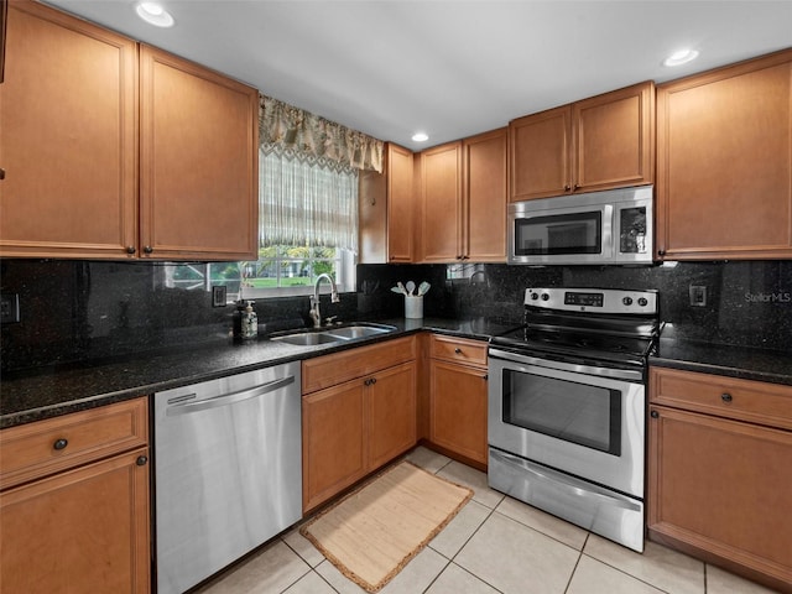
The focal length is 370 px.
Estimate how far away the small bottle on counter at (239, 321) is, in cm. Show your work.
Edges: (239, 300), (236, 341)
Actual size: about 24.3 cm
Apparent size = sqrt((239 - 236)^2 + (341 - 300)^2) = 41 px
Depth = focal length * actual size / apparent size = 370 * 24.3 / 41 = 219.3 cm
